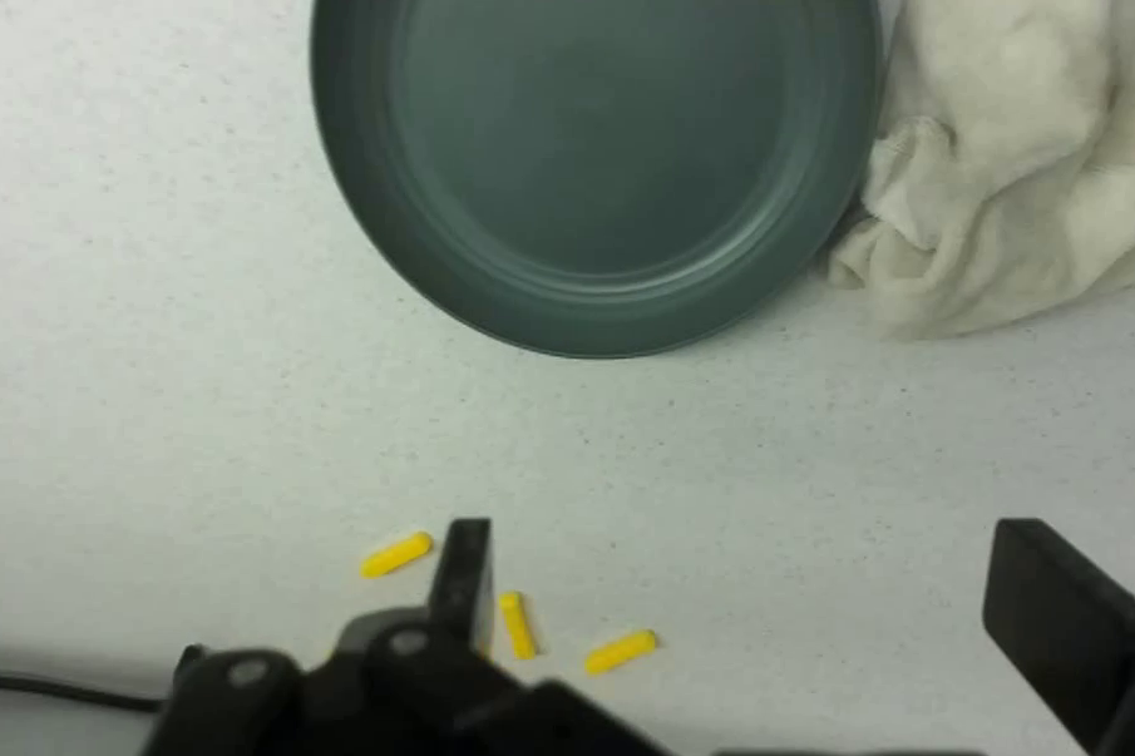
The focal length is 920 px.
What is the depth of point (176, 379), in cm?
56.7
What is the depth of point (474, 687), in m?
0.10
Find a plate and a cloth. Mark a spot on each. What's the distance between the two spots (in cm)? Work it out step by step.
Plate: pixel (596, 132), depth ≈ 44.6 cm
Cloth: pixel (1064, 167), depth ≈ 42.3 cm
Difference in the image plane ≈ 21.5 cm
Depth difference = 44.6 - 42.3 = 2.3 cm
Straight-line distance = sqrt(difference in the image plane^2 + depth difference^2) = sqrt(21.5^2 + 2.3^2) = 21.6 cm
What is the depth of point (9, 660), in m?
0.74
